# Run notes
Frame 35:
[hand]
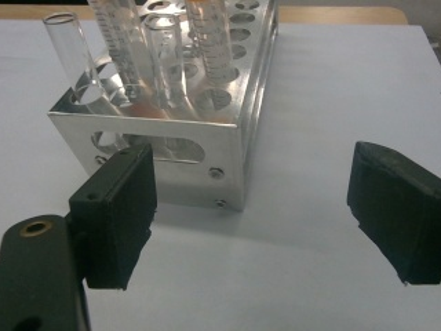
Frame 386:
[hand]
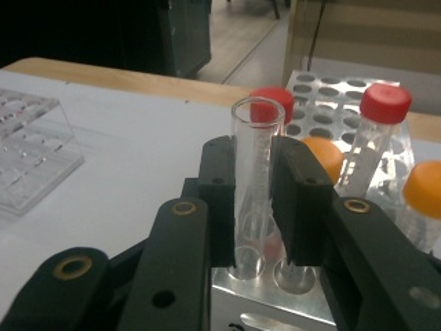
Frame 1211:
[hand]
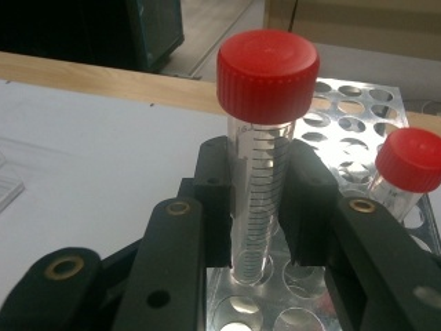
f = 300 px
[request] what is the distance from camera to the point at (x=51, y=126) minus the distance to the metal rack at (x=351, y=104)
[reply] Around 10.1 cm.
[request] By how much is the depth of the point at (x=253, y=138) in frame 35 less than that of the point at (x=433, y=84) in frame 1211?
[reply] 153.5 cm.
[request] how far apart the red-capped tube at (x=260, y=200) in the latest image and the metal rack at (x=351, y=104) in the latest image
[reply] Around 17.9 cm.
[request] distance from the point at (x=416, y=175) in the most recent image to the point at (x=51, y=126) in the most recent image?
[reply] Around 33.8 cm.
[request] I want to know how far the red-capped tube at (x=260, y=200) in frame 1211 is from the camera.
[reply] Around 7.8 cm.
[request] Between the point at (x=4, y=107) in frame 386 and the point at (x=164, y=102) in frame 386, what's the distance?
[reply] Around 18.3 cm.
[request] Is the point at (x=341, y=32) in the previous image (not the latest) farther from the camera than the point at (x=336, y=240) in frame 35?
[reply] Yes.
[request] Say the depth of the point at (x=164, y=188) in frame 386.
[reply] Around 28.5 cm.
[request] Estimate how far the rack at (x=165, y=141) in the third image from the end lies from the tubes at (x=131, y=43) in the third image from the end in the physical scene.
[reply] Around 5.3 cm.
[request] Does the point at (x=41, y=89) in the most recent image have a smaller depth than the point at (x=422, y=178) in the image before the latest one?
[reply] No.
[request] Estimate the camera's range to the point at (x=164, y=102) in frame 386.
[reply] Around 40.7 cm.
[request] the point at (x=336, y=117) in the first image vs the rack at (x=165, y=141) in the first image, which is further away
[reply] The point at (x=336, y=117) in the first image.
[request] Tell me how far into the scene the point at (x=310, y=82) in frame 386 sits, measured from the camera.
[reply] Around 28.5 cm.
